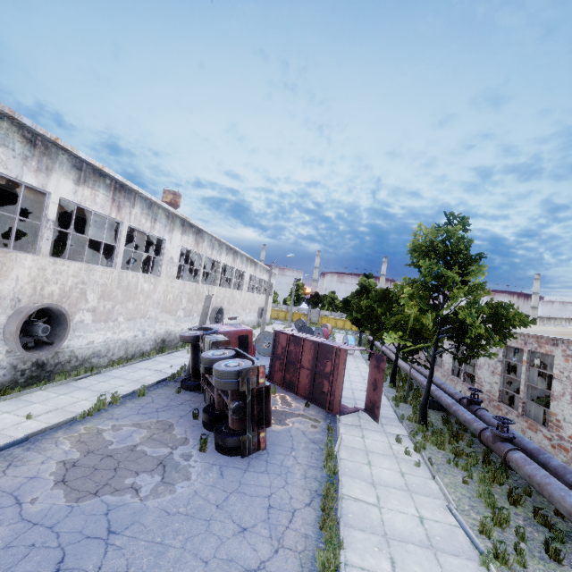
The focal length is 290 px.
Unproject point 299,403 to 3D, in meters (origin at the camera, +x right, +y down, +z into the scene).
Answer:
(0.69, 5.87, 14.28)

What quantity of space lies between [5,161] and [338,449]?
50.7 ft

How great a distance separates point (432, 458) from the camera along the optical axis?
10.4 meters

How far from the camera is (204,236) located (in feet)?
82.3

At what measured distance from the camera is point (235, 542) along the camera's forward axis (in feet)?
19.0

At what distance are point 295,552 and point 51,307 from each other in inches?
499

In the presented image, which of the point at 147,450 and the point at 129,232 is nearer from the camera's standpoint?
the point at 147,450

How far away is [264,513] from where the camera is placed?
263 inches

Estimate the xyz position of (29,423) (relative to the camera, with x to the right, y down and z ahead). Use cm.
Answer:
(-817, 436, 909)

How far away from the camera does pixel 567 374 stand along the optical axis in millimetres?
11297

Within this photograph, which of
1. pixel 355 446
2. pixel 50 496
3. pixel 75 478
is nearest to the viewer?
pixel 50 496

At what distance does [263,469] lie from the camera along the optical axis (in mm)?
8367

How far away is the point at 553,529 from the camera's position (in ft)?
23.9

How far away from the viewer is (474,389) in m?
14.2

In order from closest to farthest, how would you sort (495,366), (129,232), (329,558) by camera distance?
1. (329,558)
2. (495,366)
3. (129,232)

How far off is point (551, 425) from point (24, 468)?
59.0 feet

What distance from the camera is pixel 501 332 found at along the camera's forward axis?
11602mm

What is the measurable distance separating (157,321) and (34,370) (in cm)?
826

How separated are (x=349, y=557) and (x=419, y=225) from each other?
507 inches

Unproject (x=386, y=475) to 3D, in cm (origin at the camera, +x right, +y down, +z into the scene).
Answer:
(314, 593, 893)

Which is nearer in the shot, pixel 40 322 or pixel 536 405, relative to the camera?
pixel 40 322

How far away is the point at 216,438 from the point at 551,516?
9.41 m
